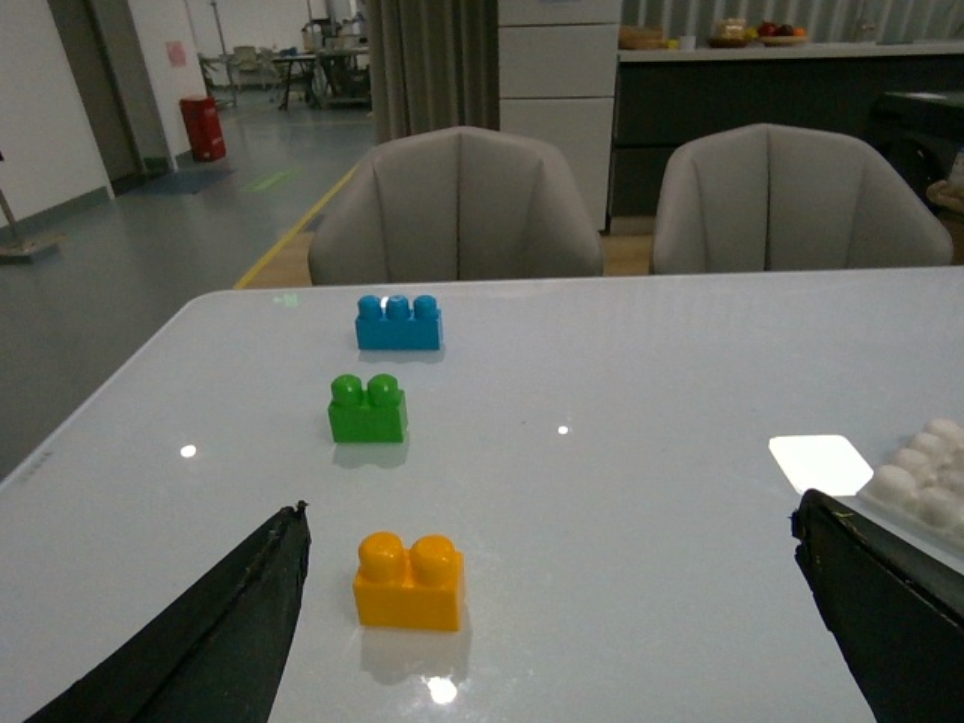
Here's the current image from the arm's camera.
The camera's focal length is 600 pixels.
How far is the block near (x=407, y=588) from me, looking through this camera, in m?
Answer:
I'd estimate 0.357 m.
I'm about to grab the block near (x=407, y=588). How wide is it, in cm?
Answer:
That'd be about 6.4 cm.
